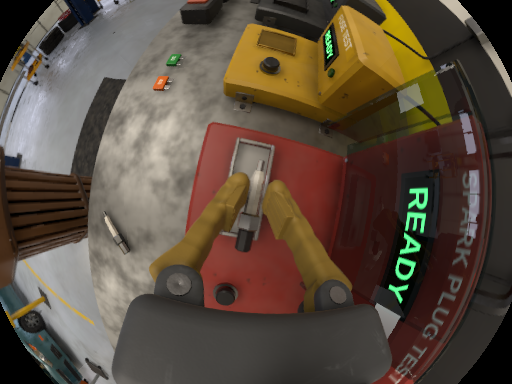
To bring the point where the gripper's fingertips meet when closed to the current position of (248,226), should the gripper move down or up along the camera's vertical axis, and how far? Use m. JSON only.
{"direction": "down", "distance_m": 0.028}

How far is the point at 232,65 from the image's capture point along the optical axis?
0.193 metres

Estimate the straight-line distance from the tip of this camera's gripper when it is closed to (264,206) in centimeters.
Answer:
1.4

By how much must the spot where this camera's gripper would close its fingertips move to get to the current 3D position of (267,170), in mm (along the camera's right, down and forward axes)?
(13, -24, 50)

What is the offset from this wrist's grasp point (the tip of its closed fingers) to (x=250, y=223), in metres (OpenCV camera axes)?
(-0.004, 0.025, -0.003)

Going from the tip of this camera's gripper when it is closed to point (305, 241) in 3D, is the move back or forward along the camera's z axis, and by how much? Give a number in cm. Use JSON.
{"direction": "back", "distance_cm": 4.8}

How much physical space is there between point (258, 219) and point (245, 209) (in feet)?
0.045

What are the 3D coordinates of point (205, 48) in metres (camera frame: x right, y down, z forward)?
(-0.100, -0.283, 0.235)

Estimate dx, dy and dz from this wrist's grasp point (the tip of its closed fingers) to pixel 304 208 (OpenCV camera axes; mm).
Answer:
(61, 21, 68)

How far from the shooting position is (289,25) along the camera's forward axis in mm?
246

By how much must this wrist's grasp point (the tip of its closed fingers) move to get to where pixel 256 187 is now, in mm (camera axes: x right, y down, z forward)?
(0, -4, 2)

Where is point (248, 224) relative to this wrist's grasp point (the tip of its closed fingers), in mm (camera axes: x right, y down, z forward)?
(-6, 26, -3)

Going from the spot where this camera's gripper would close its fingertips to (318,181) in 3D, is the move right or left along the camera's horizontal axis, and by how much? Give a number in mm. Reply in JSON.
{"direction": "right", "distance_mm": 81}

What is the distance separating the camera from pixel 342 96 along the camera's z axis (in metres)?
0.173

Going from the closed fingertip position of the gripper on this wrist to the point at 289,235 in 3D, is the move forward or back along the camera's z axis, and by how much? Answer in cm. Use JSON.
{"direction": "back", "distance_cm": 3.3}

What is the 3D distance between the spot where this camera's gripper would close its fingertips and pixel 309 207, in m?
0.099

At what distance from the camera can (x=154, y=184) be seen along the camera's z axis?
22.1 cm

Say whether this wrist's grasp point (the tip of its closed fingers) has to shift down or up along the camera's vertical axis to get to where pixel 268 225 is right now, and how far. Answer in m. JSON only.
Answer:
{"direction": "down", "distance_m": 0.040}

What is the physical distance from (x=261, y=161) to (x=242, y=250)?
0.077m
